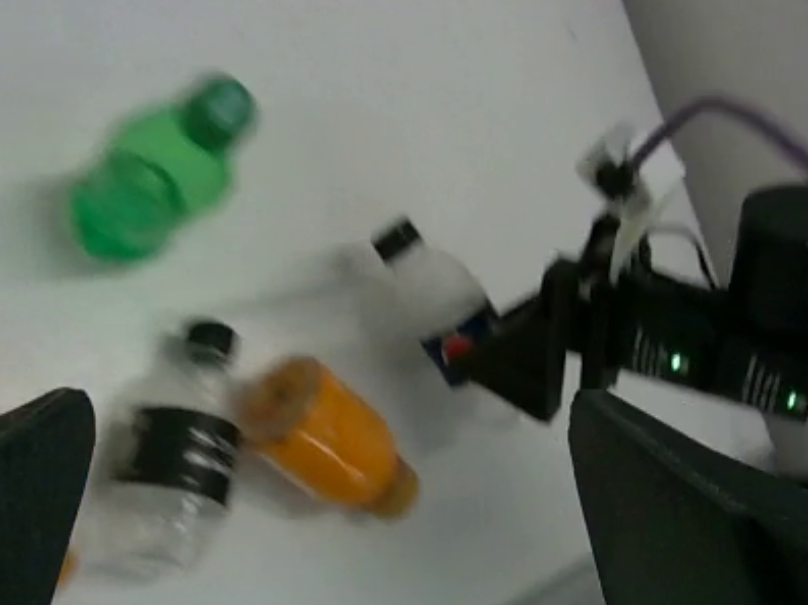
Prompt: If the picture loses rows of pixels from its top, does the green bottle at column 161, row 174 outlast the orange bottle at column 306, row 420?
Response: no

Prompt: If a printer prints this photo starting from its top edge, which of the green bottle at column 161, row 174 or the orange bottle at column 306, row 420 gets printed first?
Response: the green bottle

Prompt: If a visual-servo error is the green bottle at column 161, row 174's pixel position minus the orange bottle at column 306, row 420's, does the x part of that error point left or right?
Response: left

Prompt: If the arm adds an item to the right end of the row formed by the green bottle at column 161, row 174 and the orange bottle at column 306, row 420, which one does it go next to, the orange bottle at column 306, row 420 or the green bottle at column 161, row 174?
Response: the orange bottle

